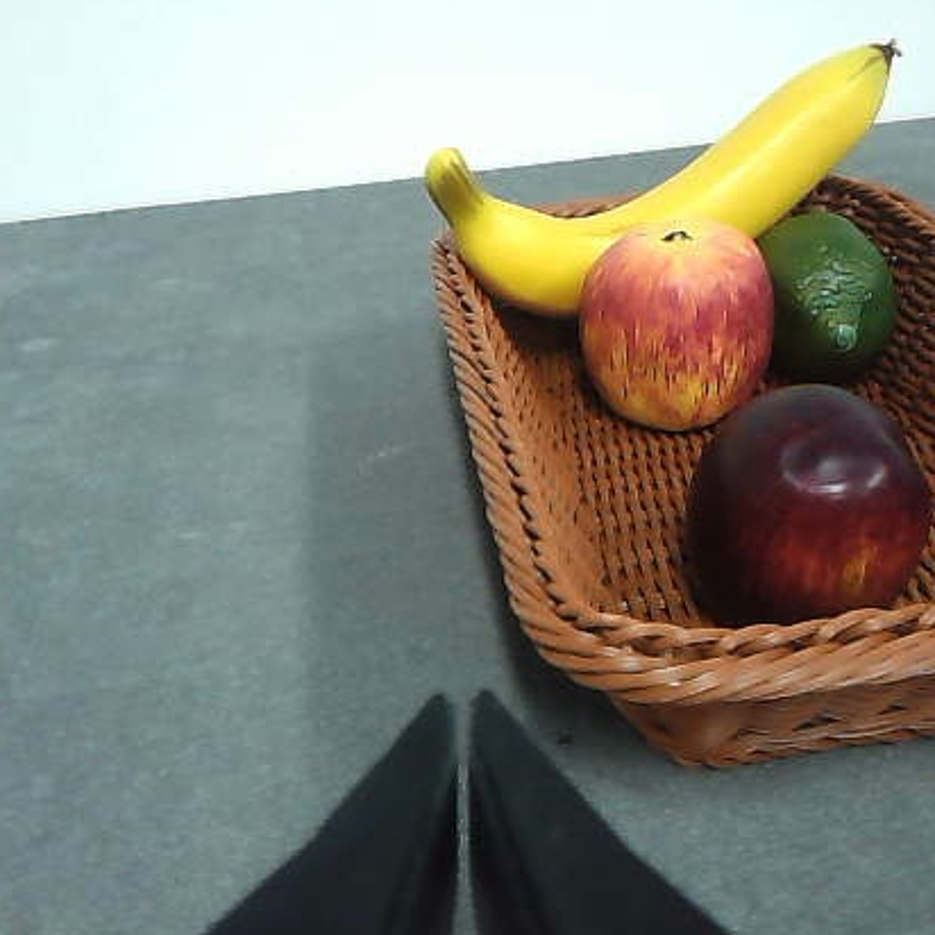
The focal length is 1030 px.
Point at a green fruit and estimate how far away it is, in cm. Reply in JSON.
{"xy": [827, 289], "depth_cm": 37.1}
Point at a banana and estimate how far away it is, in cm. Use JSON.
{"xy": [695, 178], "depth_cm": 40.6}
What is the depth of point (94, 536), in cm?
36.7
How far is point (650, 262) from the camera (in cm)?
35.0
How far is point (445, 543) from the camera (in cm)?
35.0
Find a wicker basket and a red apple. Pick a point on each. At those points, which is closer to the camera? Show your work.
Wicker basket: pixel (813, 659), depth ≈ 20.7 cm
Red apple: pixel (677, 323), depth ≈ 34.3 cm
Comparison: 20.7 < 34.3
Answer: wicker basket
